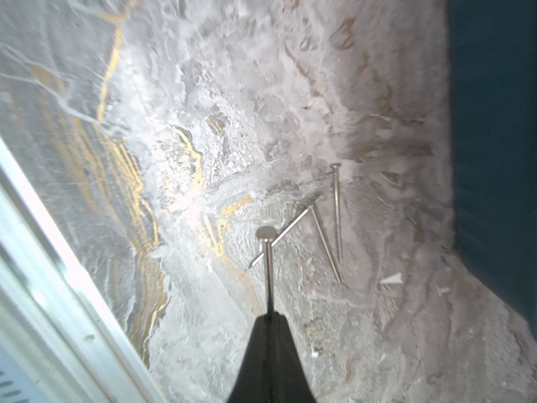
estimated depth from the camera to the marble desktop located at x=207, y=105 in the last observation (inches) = 5.2
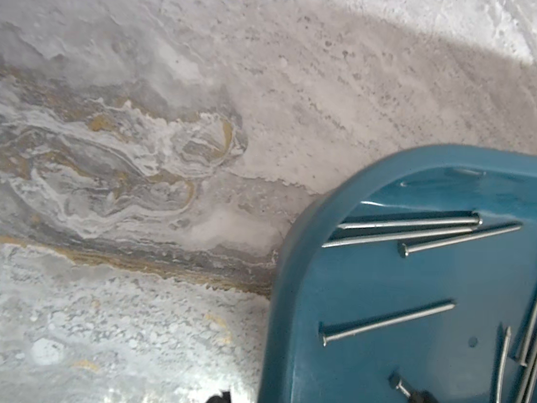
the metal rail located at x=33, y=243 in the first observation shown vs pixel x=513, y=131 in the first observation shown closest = pixel x=513, y=131 in the first observation shown
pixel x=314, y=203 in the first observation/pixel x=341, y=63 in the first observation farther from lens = pixel x=314, y=203 in the first observation
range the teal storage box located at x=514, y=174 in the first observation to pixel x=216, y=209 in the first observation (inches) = 6.5
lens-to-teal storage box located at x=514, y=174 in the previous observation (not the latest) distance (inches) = 4.3
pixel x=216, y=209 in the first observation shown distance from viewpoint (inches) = 6.0
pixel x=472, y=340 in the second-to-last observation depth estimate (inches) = 8.0
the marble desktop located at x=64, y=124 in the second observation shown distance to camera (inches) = 5.1
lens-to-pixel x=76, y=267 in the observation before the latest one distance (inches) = 6.4
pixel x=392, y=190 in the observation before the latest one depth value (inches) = 6.1
